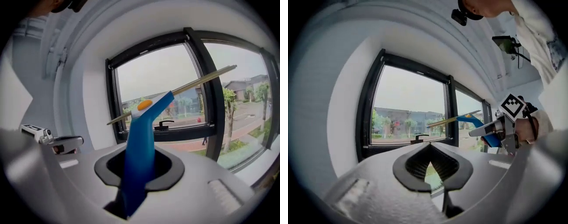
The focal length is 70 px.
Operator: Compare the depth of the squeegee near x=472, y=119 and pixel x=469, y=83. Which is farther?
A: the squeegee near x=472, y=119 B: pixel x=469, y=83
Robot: B
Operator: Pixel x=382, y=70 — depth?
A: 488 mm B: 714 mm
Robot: A
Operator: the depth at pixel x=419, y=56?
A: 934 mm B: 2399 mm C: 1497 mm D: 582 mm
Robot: D
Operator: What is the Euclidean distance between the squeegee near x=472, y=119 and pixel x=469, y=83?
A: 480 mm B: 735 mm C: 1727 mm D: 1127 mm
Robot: D
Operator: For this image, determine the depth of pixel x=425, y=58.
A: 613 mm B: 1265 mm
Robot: A
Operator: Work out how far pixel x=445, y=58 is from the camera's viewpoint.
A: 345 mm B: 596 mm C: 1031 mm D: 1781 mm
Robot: B
